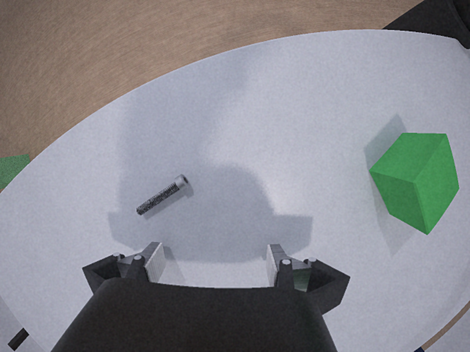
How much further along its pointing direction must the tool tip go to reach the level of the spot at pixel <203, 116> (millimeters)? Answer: 10 mm.
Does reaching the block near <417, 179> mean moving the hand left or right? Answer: Right.
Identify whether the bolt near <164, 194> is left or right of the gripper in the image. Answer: Left.
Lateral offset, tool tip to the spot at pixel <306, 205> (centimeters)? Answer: Right by 6 cm.
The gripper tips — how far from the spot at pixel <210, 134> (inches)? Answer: 3 in.
